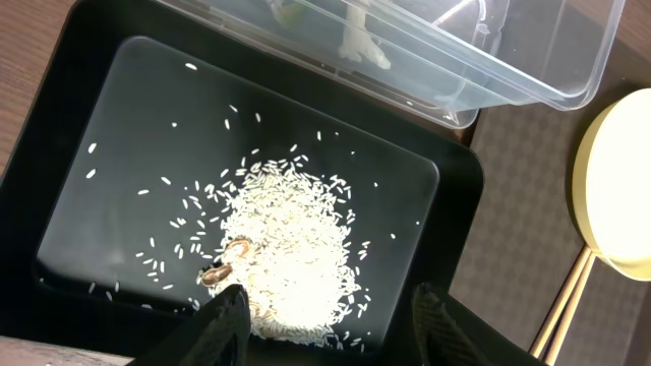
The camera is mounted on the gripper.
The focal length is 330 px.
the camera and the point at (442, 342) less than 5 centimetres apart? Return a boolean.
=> False
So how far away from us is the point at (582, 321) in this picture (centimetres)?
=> 33.2 centimetres
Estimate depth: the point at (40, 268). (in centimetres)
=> 19.6 centimetres
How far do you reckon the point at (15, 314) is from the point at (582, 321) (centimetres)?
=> 45.8 centimetres
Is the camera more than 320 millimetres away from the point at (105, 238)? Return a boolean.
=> False
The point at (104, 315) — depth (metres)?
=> 0.200 metres
